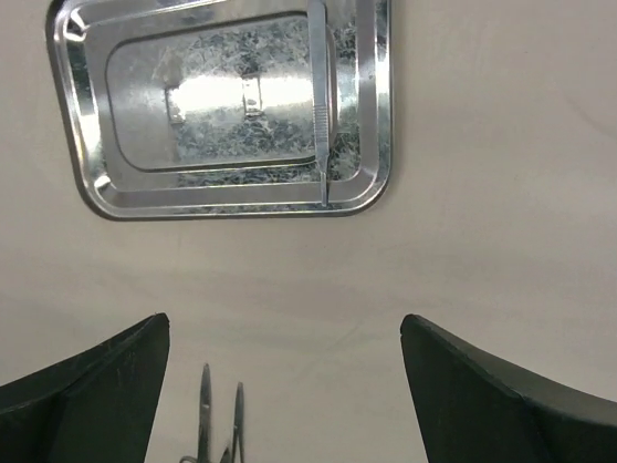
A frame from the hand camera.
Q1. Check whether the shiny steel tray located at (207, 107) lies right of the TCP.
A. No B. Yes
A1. A

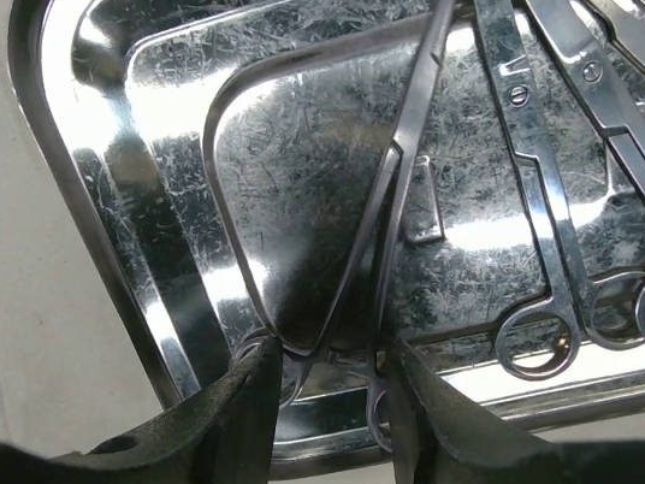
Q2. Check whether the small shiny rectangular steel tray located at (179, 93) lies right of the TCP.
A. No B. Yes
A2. A

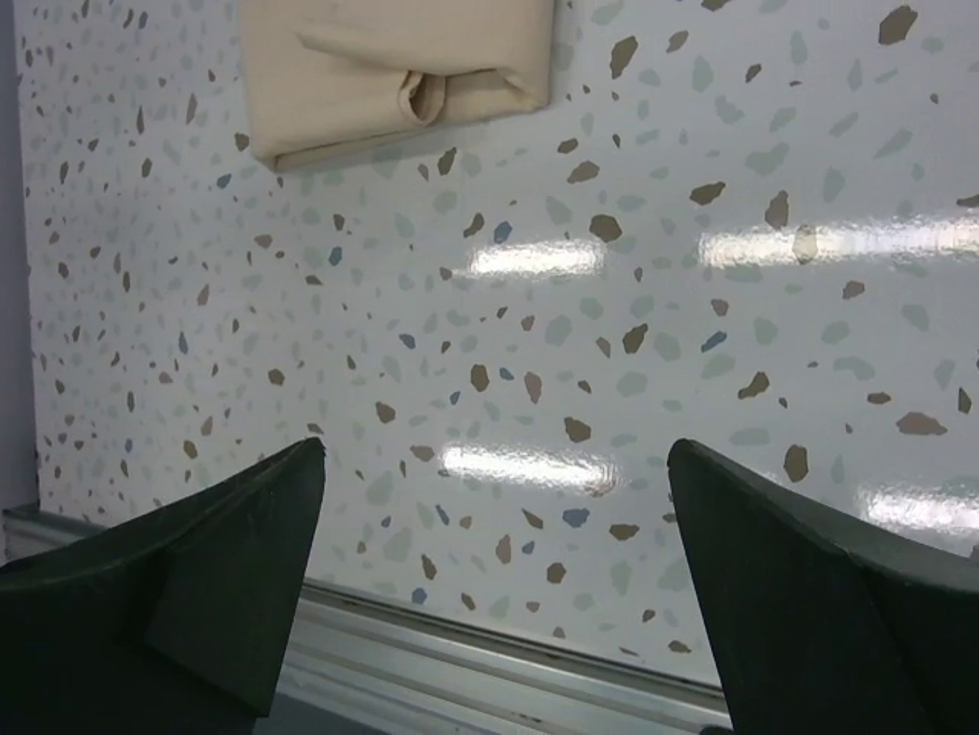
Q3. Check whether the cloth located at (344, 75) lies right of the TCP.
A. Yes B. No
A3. B

